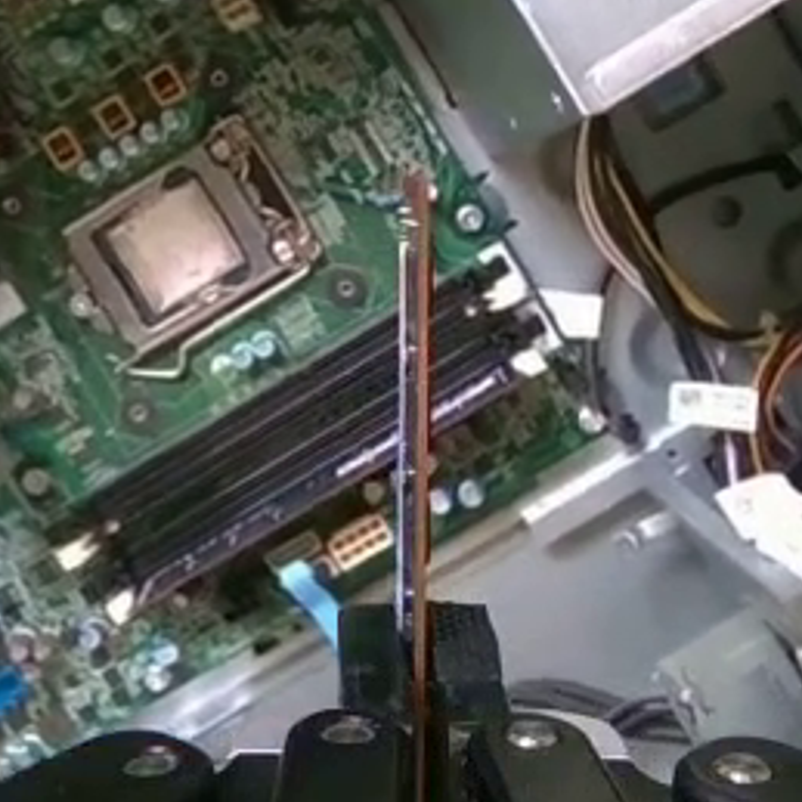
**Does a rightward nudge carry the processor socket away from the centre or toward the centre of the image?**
toward the centre

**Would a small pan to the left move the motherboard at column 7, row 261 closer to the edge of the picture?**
no

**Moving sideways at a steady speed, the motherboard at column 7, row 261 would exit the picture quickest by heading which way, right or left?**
left

